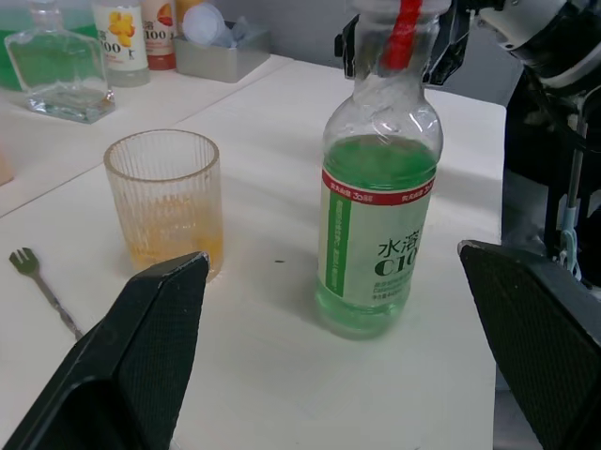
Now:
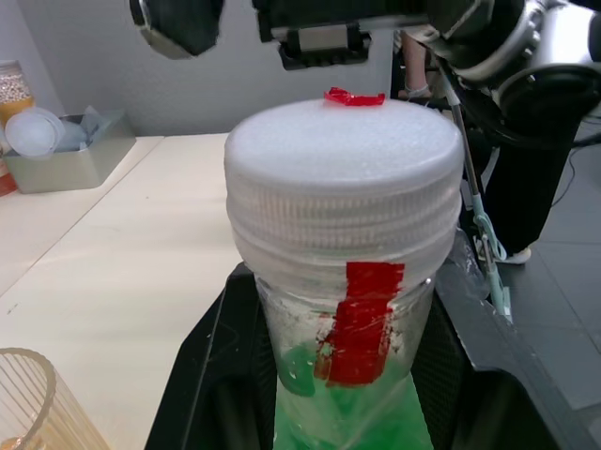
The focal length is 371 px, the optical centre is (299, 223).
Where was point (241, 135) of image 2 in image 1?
out of view
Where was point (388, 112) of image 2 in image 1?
moved
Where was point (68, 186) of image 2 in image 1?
[212, 75]
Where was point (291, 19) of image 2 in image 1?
out of view
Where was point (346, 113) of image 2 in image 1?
moved
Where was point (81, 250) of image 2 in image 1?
[214, 122]
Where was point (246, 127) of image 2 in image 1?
out of view
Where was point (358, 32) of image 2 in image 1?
moved
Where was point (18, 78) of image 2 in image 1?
out of view
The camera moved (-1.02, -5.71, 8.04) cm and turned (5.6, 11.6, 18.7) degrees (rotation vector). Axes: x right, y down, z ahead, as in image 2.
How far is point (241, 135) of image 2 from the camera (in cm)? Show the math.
Match in image 1: out of view, so can't triangulate
Depth ≈ 6.1 cm
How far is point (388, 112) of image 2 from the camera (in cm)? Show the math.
Match in image 1: it moved, so can't triangulate
Depth ≈ 6.4 cm
